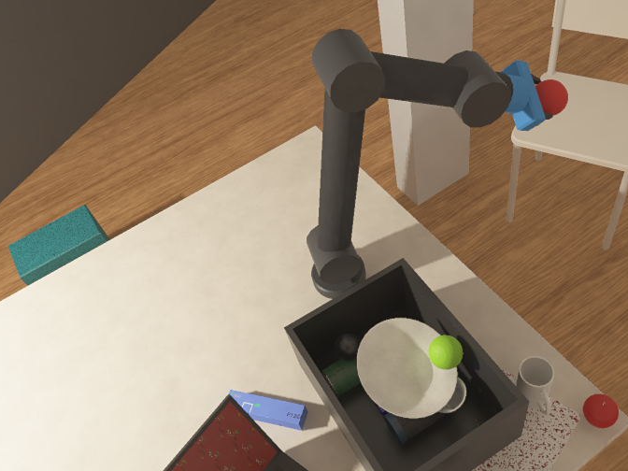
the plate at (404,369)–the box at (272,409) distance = 0.30 m
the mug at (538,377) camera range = 1.26 m
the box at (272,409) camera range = 1.31 m
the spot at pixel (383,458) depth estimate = 1.23 m
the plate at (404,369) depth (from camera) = 1.22 m
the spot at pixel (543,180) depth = 2.59 m
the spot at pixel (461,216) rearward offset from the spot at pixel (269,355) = 1.11 m
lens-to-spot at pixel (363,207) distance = 1.67 m
